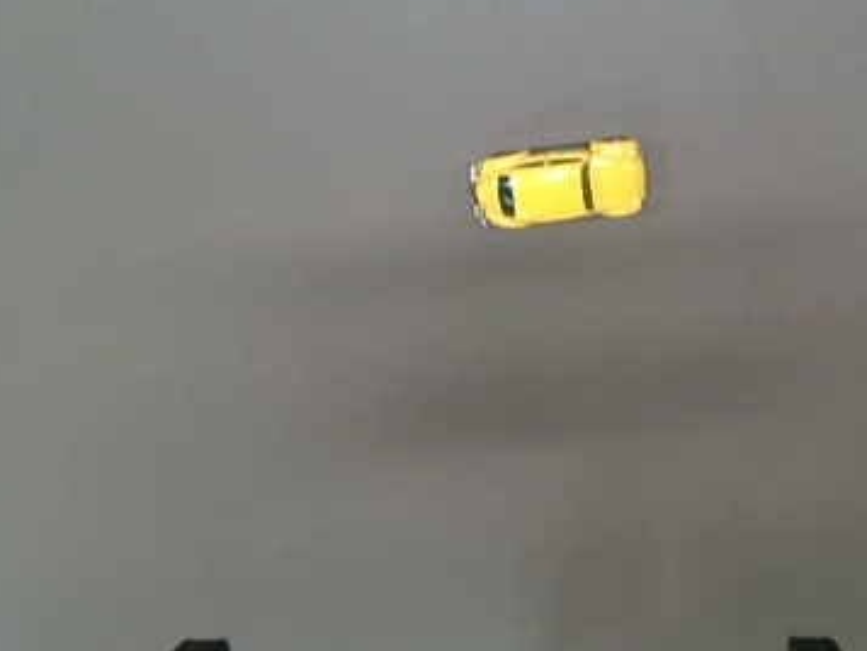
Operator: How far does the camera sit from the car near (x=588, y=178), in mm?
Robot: The car near (x=588, y=178) is at a depth of 574 mm.
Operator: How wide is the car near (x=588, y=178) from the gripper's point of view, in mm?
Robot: The real width of the car near (x=588, y=178) is roughly 45 mm.
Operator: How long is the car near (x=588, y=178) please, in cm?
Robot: Judging from the image, the car near (x=588, y=178) is about 11 cm long.
